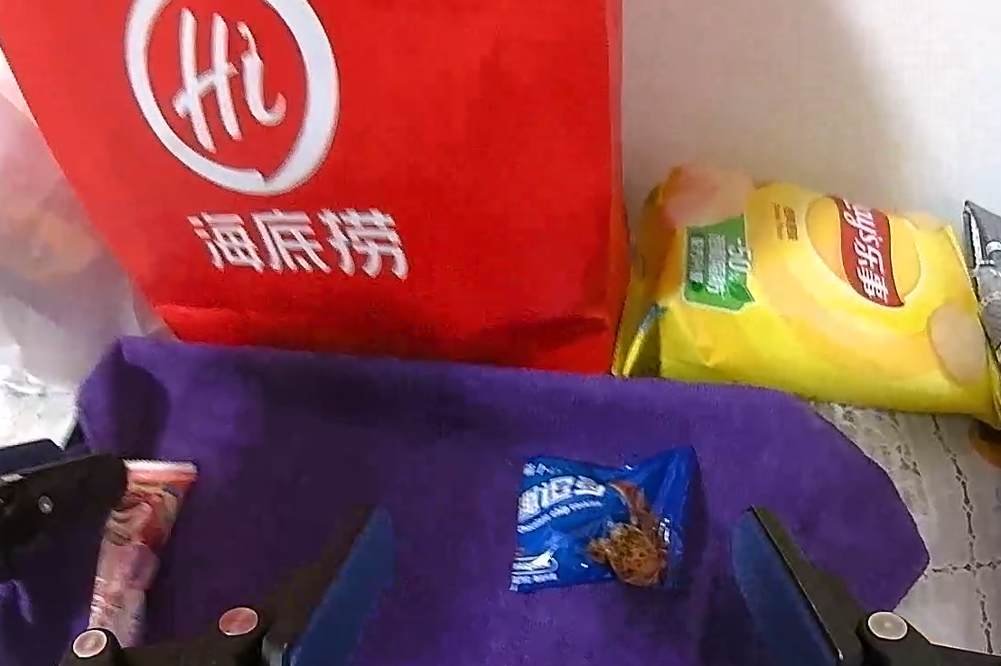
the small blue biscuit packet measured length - 5.8 centimeters
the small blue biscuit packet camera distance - 18.0 centimeters
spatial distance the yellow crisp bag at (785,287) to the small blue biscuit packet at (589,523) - 11.6 centimeters
